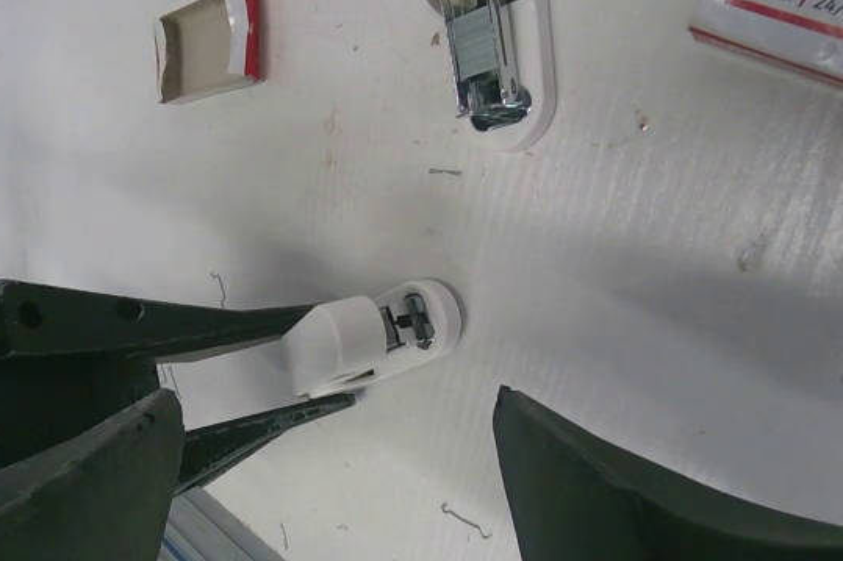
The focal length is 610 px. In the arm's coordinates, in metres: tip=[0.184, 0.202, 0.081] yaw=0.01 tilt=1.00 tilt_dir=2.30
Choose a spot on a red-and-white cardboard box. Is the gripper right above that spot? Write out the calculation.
Red-and-white cardboard box: pixel (771, 2)
Going straight down, the gripper lands at: (490, 354)
Offset right in the image ≈ 0.069 m
Offset up in the image ≈ 0.086 m
Image right, in the arm's axes = (cos(yaw), sin(yaw)) = (cos(0.01), sin(0.01)) = (1.000, 0.010)
Image up, in the arm's axes = (-sin(yaw), cos(yaw)) = (-0.010, 1.000)
Move = offset right × image right + offset up × image up = 0.069 × (1.000, 0.010) + 0.086 × (-0.010, 1.000) = (0.068, 0.087) m
Target = tip + move = (0.184, 0.202) + (0.068, 0.087) = (0.252, 0.289) m
Distance to move = √(0.068² + 0.087²) = 0.110 m
Lined up (within 0.02 m)? 0.110 ≥ 0.02, so no
